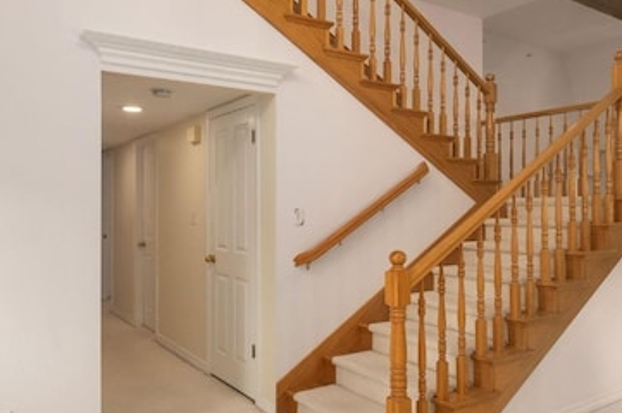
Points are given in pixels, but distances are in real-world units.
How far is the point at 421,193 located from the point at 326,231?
0.94 m

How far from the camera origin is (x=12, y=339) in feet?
8.93

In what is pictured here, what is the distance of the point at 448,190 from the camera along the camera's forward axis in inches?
172

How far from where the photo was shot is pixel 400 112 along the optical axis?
4049mm

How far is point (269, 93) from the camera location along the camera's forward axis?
3520 mm

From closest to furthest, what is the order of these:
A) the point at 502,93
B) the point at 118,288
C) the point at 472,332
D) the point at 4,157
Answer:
the point at 4,157
the point at 472,332
the point at 118,288
the point at 502,93

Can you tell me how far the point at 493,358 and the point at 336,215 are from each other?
138 centimetres

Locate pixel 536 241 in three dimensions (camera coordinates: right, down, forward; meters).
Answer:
(1.67, 0.26, 3.89)

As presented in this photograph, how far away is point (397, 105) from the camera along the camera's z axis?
13.6 feet

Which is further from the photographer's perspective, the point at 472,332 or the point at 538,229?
the point at 538,229

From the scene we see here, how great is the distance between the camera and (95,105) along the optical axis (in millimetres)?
2936

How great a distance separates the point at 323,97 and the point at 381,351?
5.85ft

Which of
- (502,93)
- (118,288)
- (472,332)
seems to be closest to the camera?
(472,332)

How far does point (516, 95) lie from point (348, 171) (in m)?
6.58

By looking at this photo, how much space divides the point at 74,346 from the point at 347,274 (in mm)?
1756

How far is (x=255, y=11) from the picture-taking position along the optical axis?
3.46m

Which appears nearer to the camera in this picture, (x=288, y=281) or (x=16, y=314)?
(x=16, y=314)

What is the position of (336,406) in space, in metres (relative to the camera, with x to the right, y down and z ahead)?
(0.16, 1.20, 3.23)

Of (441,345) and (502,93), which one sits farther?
(502,93)

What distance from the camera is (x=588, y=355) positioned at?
11.5 feet

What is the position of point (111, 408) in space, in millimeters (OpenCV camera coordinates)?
(-1338, 1364, 3732)

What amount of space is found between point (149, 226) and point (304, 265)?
2979 mm

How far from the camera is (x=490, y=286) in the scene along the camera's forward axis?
3603 mm
